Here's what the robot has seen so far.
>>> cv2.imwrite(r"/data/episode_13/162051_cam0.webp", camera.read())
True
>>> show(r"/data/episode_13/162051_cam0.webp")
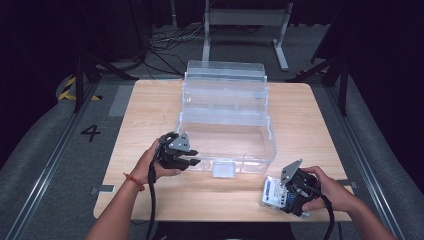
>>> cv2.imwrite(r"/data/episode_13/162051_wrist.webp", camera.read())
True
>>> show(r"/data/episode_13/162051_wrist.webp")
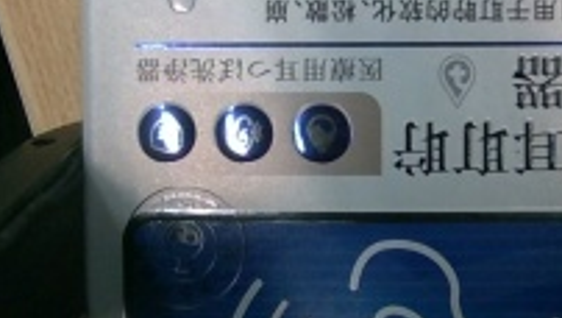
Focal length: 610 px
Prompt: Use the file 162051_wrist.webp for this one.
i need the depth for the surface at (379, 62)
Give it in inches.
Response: 2.8 inches

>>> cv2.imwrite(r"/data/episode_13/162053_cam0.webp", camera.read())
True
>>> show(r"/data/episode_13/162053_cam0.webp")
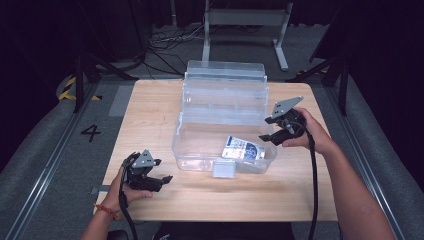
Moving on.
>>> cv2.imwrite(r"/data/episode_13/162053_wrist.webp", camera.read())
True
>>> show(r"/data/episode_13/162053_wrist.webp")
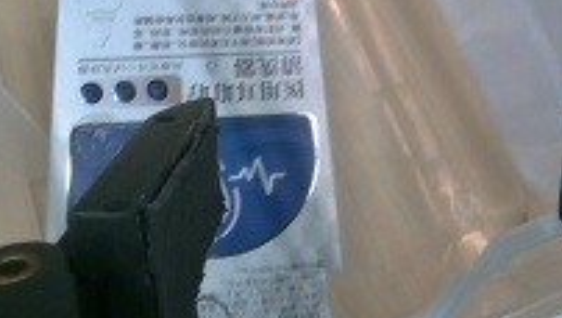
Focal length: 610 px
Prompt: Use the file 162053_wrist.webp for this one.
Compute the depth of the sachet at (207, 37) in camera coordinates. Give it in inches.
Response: 8.1 inches

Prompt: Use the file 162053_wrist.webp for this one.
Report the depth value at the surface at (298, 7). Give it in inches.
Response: 8.2 inches

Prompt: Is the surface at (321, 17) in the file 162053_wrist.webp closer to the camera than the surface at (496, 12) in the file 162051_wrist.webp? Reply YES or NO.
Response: NO

